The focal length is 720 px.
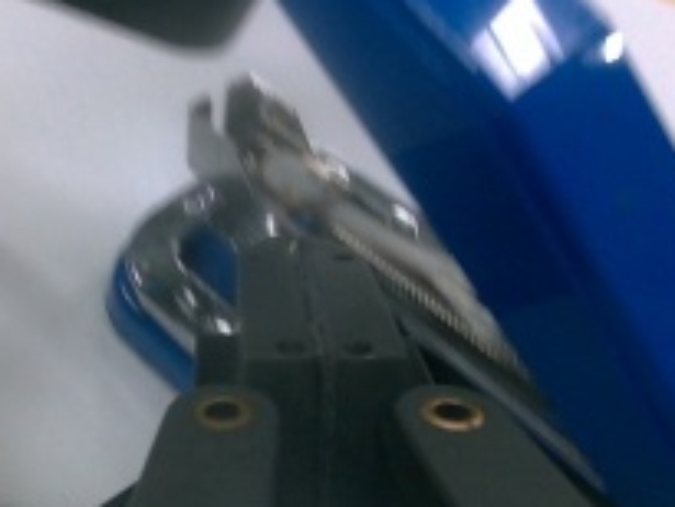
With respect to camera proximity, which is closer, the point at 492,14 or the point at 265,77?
the point at 492,14

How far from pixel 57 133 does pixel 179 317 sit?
7.4 cm

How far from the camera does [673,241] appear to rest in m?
0.087

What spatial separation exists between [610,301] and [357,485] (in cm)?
3.5

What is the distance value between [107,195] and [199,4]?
0.071 meters

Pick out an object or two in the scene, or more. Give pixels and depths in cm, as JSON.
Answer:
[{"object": "bright metal magazine", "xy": [311, 212], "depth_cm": 11.3}]

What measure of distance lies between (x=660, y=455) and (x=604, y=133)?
36 millimetres

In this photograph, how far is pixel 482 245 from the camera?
0.088m

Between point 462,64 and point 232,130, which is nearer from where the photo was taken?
point 462,64

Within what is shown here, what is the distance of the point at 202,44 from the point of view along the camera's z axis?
0.101 meters

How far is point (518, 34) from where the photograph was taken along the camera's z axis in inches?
3.21

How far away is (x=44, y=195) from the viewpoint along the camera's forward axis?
153 millimetres

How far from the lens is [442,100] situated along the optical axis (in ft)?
0.264

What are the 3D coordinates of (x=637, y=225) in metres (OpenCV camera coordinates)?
(0.033, -0.003, 0.085)

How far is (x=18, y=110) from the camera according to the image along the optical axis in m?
0.169

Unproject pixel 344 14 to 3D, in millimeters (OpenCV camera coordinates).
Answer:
(0, -27, 81)

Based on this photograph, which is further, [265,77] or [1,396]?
[265,77]

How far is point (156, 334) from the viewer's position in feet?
0.409
